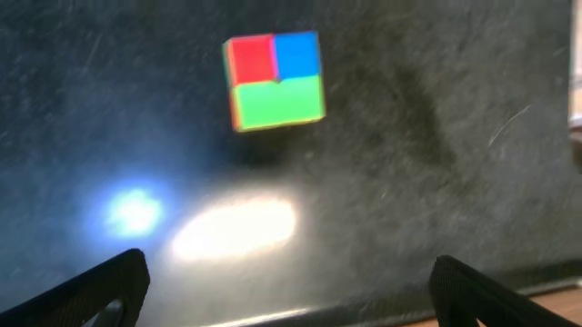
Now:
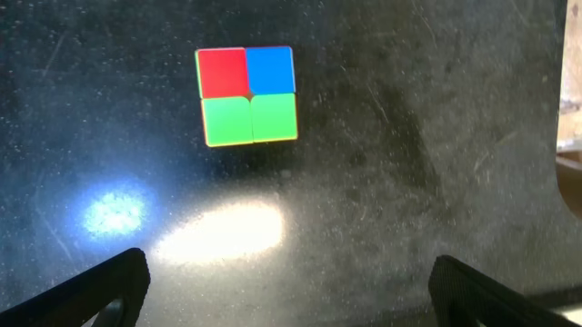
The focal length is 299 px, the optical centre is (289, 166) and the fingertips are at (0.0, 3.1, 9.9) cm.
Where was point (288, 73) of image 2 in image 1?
[313, 56]
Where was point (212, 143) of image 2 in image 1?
[245, 125]
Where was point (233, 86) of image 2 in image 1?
[263, 72]
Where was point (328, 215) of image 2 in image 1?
[350, 194]
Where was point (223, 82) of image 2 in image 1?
[254, 68]
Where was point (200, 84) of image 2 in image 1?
[232, 72]
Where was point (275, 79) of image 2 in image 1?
[301, 63]
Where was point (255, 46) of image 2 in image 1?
[284, 33]
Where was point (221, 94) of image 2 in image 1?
[252, 79]
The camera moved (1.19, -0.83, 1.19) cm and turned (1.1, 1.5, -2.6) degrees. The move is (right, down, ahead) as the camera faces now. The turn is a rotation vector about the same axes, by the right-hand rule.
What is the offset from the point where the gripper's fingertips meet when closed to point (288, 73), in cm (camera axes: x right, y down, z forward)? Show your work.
Match in image 1: (313, 56)
Lens distortion: small
Corrected for the turn = (313, 56) rotated by (-1.1, -1.5, 2.6) degrees = (310, 64)
Disparity in x = 310 − 288 = 22 px
Pixels from centre = 310 − 289 = 21 px
Depth = (focal length × move right − pixels from centre × move ahead) / disparity = (299 × 1.19 − 21 × 1.19) / 22 = (355.81 − 24.99) / 22 = 330.82 / 22 = 15.0 cm
Right of the camera = (x − centre x) × depth / focal length = (288 − 289) × 15.0 / 299 = -0.1 cm
Down from the camera = (y − centre y) × depth / focal length = (73 − 166) × 15.0 / 299 = -4.7 cm
Offset = (right, down, depth) − fingertips = (-0.1, -4.7, 15.0) − (0.0, 3.1, 9.9) = (-0.1, -7.8, 5.1) cm
Between the fingers? no
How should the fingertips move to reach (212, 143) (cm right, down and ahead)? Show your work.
Match in image 1: (245, 125)
Lens distortion: small
Corrected for the turn = (245, 125) rotated by (-1.1, -1.5, 2.6) degrees = (239, 129)
Disparity in x = 239 − 212 = 27 px
Pixels from centre = 239 − 289 = -50 px
Depth = (focal length × move right − pixels from centre × move ahead) / disparity = (299 × 1.19 − (-50) × 1.19) / 27 = (355.81 − (-59.5)) / 27 = 415.31 / 27 = 15.4 cm
Right of the camera = (x − centre x) × depth / focal length = (212 − 289) × 15.4 / 299 = -4.0 cm
Down from the camera = (y − centre y) × depth / focal length = (143 − 166) × 15.4 / 299 = -1.2 cm
Offset = (right, down, depth) − fingertips = (-4.0, -1.2, 15.4) − (0.0, 3.1, 9.9) = (-4.0, -4.3, 5.5) cm
Between the fingers? no
